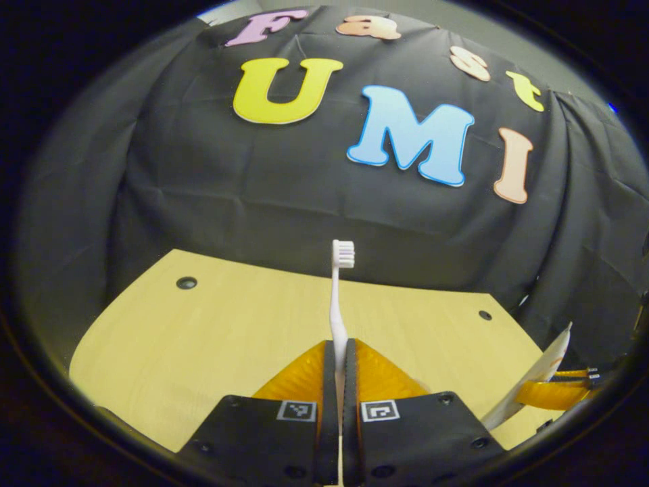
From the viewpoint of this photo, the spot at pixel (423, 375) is 0.331 meters away.
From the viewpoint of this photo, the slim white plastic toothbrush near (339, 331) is 0.134 meters away.
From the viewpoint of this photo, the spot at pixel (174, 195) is 0.619 meters away.
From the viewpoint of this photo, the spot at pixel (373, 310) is 0.543 meters away.
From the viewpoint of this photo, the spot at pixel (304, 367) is 0.096 meters away.
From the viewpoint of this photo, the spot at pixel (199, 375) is 0.256 meters away.
